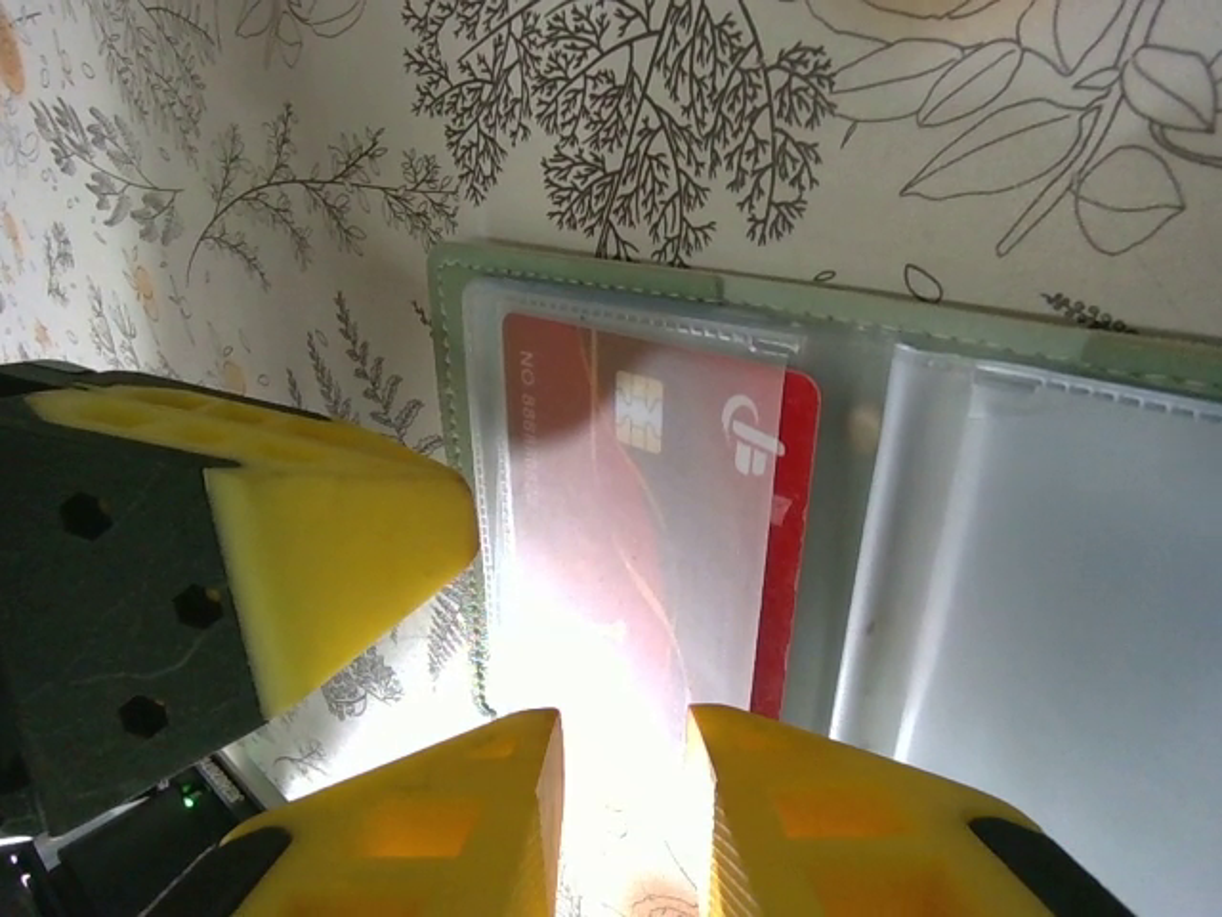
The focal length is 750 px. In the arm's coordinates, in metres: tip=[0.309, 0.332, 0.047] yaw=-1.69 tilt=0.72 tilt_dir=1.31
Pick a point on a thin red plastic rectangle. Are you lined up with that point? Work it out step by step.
Thin red plastic rectangle: pixel (631, 516)
Going straight down, the gripper lands at: (730, 656)
Error right in the image ~ -0.017 m
Error up in the image ~ 0.017 m
Image right, in the arm's axes = (cos(yaw), sin(yaw)) = (cos(-1.69), sin(-1.69)) = (-0.119, -0.993)
Image up, in the arm's axes = (-sin(yaw), cos(yaw)) = (0.993, -0.119)
Move = error right * image right + error up * image up = -0.017 * (-0.119, -0.993) + 0.017 * (0.993, -0.119) = (0.019, 0.015) m
Goal = tip + move = (0.309, 0.332) + (0.019, 0.015) = (0.328, 0.347) m
Distance to move = sqrt(0.019**2 + 0.015**2) = 0.024 m
Lined up (within 0.02 m)? 0.024 >= 0.02, so no
